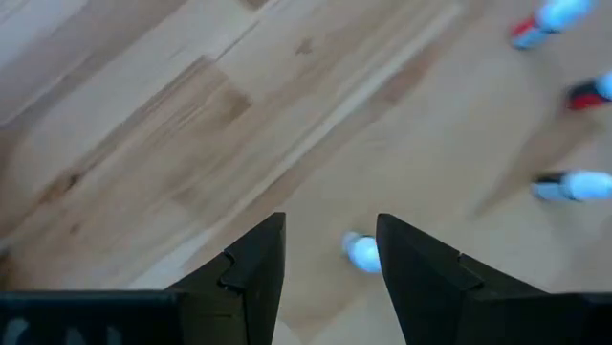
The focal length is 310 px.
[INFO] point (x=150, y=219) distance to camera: 7.4 inches
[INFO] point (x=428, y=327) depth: 2.8 inches
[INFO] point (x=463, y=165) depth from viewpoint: 8.0 inches
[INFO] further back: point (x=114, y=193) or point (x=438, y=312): Point (x=114, y=193)
